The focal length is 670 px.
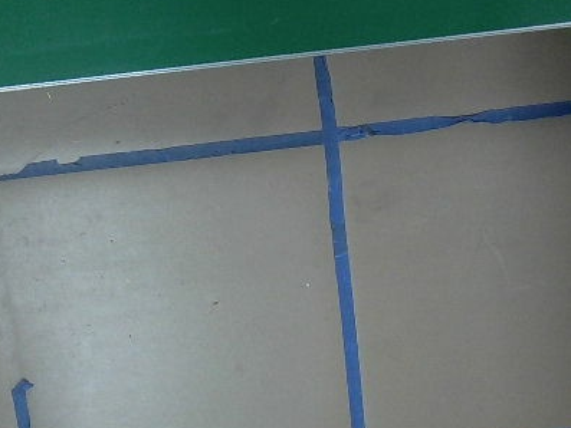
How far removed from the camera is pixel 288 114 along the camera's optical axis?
0.462m

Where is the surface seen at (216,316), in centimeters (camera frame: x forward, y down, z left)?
(48.2, 7.5, 5.0)

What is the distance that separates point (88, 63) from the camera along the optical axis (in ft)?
1.245

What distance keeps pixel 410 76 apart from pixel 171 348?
0.258 meters

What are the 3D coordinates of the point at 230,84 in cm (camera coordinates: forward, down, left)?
(46.0, -8.9, 3.7)

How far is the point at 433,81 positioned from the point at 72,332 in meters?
0.314

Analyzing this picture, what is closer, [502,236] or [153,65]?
[153,65]

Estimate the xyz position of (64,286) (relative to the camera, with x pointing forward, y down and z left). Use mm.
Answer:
(480, 52, 160)

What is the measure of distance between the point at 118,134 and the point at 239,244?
114 millimetres

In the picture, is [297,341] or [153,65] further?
[297,341]

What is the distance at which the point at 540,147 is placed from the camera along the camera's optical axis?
0.463 metres

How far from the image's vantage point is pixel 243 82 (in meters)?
0.459

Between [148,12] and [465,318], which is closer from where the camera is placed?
[148,12]

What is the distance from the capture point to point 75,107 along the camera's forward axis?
0.463m

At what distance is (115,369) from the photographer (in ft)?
1.603

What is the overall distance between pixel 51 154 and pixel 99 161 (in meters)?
0.034

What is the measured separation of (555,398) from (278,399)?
0.677 feet

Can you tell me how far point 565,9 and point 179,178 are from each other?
26.7 cm

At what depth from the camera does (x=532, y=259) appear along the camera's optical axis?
1.555 ft

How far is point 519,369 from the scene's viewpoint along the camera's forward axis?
0.485 metres

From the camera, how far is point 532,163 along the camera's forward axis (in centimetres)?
46.5
